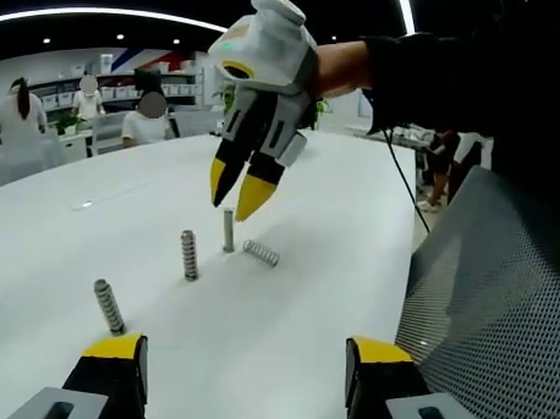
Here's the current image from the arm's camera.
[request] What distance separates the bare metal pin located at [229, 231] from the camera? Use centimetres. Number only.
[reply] 32.3
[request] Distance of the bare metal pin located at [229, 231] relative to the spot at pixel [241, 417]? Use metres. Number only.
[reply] 0.224
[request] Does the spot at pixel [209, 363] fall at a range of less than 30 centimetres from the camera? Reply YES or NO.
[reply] YES
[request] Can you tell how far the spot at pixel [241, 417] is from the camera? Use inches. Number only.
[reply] 5.3
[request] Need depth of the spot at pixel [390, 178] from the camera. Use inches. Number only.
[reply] 30.0
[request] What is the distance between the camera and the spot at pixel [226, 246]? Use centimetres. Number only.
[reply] 33.2
